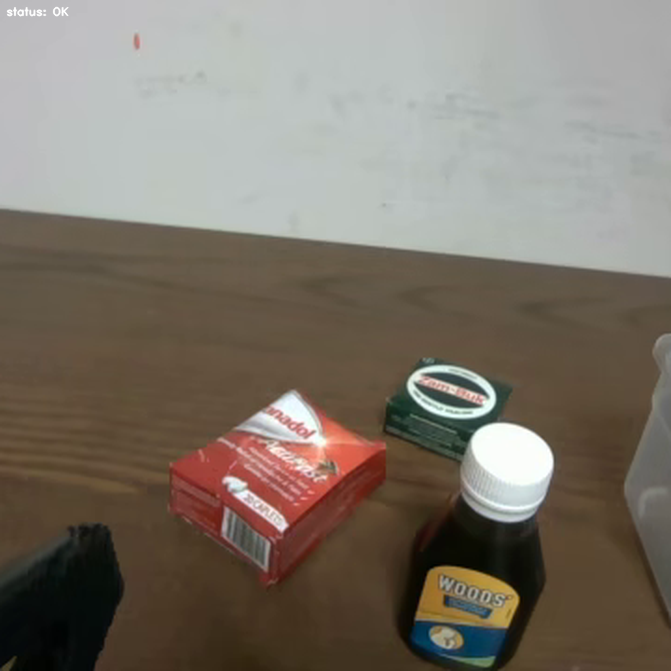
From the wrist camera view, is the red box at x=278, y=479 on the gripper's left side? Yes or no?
Yes.

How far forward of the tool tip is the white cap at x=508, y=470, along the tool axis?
91 mm.

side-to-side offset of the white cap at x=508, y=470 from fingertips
39 mm to the right.

